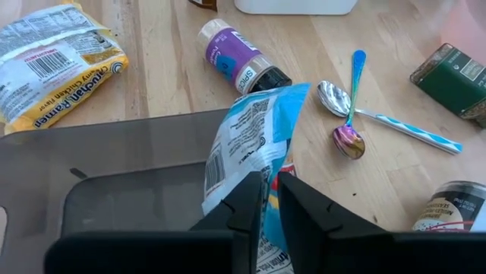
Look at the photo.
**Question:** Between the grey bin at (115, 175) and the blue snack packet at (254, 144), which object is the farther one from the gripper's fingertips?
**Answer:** the grey bin

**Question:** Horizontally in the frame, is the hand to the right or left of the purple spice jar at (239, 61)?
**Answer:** right

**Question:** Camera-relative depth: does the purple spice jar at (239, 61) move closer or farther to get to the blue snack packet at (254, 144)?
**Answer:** closer

